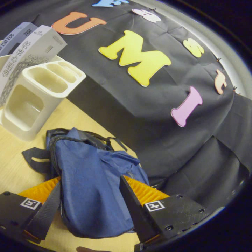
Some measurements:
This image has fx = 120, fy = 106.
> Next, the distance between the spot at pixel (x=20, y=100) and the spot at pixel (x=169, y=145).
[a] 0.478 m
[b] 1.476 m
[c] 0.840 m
c
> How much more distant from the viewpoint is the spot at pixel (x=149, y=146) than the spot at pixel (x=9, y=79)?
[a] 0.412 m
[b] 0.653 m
b
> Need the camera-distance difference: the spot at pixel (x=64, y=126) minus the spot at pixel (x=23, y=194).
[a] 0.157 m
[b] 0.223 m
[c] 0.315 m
c
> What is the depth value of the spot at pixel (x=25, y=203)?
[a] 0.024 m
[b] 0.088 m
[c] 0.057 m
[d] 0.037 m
d
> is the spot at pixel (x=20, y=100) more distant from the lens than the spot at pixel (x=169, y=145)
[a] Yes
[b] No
b
